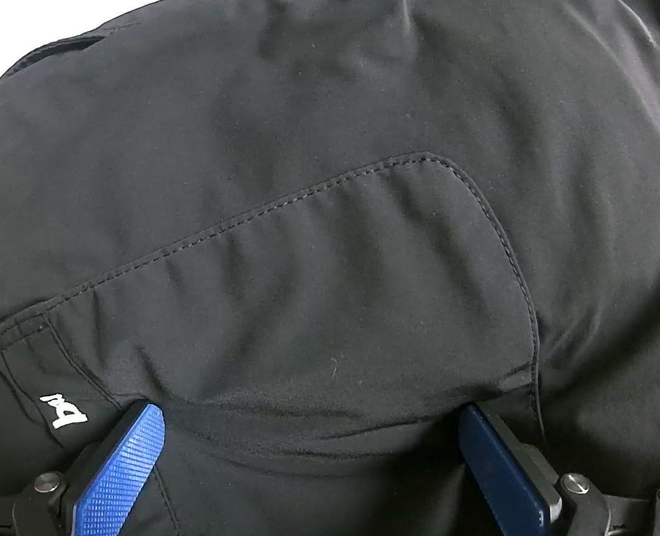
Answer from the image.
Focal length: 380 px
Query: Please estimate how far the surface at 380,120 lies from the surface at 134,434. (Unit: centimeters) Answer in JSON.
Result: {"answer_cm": 12.3}
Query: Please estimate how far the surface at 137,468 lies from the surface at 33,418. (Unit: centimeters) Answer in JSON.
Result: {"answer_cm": 5.1}
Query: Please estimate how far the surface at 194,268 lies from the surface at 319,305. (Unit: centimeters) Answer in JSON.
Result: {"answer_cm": 3.9}
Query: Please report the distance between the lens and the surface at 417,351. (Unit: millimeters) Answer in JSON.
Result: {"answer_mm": 111}
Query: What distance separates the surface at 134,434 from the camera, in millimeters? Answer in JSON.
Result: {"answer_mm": 97}
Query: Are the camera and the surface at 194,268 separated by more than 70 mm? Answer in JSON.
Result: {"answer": true}
